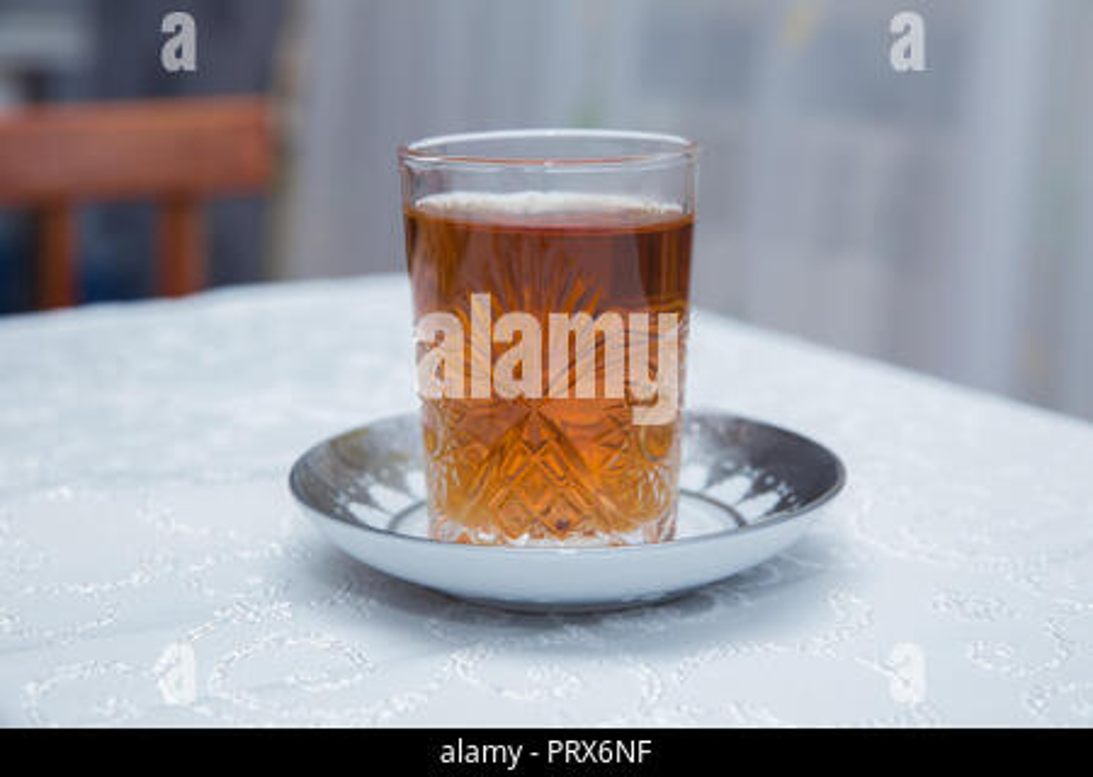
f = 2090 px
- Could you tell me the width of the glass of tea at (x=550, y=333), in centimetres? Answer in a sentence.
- Width-wise, the glass of tea at (x=550, y=333) comes in at 6.1 centimetres.
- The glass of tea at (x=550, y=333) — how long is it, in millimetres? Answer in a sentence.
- Lengthwise, the glass of tea at (x=550, y=333) comes in at around 94 millimetres.
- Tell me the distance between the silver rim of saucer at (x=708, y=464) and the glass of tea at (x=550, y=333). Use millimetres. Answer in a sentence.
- The Euclidean distance from the silver rim of saucer at (x=708, y=464) to the glass of tea at (x=550, y=333) measures 85 millimetres.
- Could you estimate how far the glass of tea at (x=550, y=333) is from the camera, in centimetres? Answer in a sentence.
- From the lens, the glass of tea at (x=550, y=333) is about 47.5 centimetres away.
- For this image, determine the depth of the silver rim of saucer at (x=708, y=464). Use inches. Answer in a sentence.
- The depth of the silver rim of saucer at (x=708, y=464) is 21.3 inches.
